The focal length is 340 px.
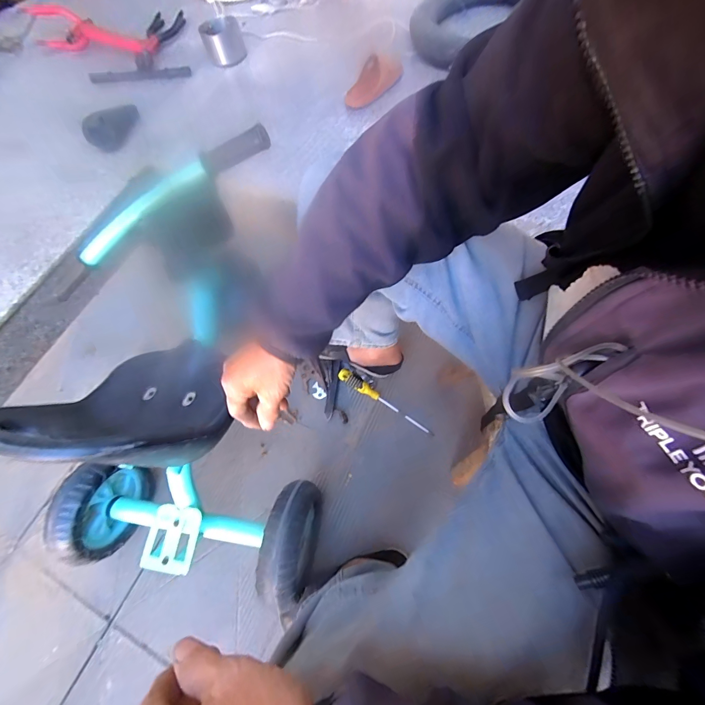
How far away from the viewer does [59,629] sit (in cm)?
65.8

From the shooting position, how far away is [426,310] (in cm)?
45.0

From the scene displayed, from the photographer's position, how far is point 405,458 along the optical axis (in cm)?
73.9

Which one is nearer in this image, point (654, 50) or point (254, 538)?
point (654, 50)

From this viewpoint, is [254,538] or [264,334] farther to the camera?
[254,538]

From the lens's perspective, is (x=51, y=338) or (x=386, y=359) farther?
(x=51, y=338)

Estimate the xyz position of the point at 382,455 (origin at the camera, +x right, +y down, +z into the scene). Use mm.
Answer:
(65, 222, 744)

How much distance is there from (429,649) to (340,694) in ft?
0.353

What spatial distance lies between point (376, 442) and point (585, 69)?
663 millimetres

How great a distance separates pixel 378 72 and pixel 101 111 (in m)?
0.870

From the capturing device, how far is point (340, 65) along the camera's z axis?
3.700 feet

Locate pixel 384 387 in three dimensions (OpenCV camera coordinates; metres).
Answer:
(0.075, 0.083, 0.804)

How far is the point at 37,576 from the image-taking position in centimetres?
70.7

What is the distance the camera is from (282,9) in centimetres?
129.6

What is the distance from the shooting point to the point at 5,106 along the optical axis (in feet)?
3.954

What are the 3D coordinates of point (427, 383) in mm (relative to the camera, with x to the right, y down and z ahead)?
(176, 71, 803)

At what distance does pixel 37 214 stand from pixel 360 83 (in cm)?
99.4

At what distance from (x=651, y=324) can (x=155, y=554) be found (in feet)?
2.280

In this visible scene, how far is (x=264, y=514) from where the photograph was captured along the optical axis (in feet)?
2.345

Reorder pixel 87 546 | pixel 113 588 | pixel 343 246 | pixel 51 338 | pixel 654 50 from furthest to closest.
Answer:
pixel 51 338 → pixel 113 588 → pixel 87 546 → pixel 343 246 → pixel 654 50

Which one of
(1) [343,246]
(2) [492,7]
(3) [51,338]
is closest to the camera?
(1) [343,246]

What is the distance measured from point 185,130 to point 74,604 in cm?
133.3

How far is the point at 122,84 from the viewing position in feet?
3.877
